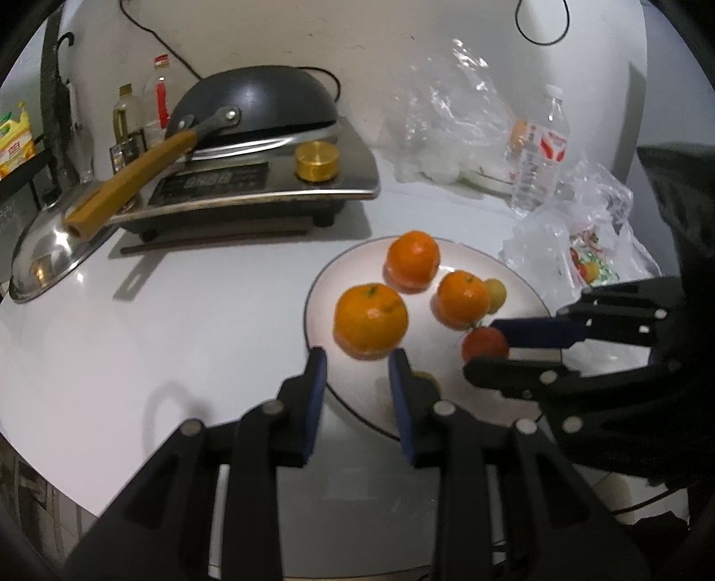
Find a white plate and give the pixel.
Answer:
(447,389)

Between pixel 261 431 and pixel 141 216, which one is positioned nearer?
pixel 261 431

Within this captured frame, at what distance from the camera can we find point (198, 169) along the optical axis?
0.233m

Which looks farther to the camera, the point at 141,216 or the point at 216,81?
the point at 216,81

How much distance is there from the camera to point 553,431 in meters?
0.070

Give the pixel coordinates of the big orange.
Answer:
(371, 322)

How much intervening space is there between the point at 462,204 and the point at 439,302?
0.255 metres

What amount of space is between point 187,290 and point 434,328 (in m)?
0.210

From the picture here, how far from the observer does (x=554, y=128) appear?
0.262 meters

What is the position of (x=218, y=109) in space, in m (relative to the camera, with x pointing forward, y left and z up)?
(0.262, 0.174, 0.229)

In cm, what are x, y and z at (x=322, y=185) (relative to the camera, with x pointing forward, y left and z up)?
(22.3, 2.8, 8.9)

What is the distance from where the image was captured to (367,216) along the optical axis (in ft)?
1.053

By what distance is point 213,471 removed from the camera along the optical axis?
0.059 meters

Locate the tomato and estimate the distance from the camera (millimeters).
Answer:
(484, 344), 132 millimeters

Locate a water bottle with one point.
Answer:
[541,148]

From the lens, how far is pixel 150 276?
22.3 centimetres

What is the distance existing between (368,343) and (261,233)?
18.8 centimetres

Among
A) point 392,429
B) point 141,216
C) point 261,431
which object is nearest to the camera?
point 261,431

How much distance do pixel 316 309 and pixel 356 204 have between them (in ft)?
0.713

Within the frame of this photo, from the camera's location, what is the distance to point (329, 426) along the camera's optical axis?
0.140m

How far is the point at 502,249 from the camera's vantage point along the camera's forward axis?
25.6 centimetres
